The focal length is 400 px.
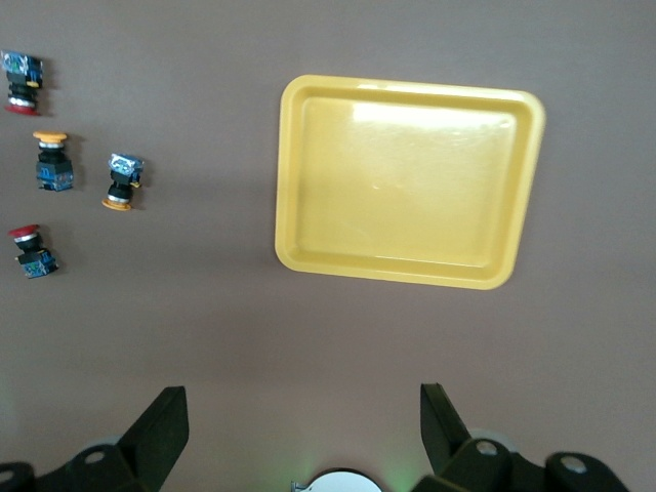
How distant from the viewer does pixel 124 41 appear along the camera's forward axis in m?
0.53

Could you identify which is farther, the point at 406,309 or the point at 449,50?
the point at 406,309

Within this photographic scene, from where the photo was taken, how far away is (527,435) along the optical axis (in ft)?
2.10

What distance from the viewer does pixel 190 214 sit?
58.9 cm

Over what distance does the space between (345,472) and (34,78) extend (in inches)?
30.40

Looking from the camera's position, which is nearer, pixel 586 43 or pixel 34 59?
pixel 586 43

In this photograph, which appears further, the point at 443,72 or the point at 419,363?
the point at 419,363

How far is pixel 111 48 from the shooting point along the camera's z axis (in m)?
0.54

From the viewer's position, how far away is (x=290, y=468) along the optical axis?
0.70m

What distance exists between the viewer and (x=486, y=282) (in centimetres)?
55.2

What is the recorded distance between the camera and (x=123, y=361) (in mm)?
668

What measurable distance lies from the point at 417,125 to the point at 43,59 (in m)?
0.53

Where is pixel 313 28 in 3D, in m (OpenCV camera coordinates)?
(-0.022, -0.282, 0.507)

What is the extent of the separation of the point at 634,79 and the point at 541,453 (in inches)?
22.48

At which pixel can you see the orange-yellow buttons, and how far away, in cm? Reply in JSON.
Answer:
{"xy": [48, 159], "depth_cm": 55.0}

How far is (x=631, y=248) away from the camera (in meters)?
0.55

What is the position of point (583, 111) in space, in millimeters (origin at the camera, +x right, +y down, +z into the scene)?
(325, -175, 505)

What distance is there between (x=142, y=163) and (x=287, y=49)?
263 mm

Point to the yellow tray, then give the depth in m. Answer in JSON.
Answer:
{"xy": [390, 269], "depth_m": 0.567}
